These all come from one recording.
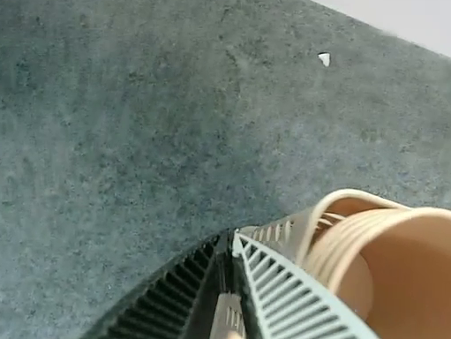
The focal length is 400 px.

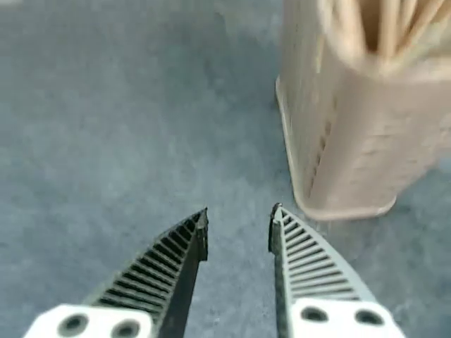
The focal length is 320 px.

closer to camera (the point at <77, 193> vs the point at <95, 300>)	The point at <95, 300>
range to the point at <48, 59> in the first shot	306 millimetres
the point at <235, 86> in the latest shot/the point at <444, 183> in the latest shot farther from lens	The point at <235, 86> in the latest shot
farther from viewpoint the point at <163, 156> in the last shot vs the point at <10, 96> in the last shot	The point at <10, 96> in the last shot
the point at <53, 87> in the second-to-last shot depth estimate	302 millimetres
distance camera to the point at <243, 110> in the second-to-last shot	334 millimetres
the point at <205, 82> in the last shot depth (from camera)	312 millimetres
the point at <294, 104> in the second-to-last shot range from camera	348 millimetres
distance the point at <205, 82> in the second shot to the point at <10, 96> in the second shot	204 millimetres
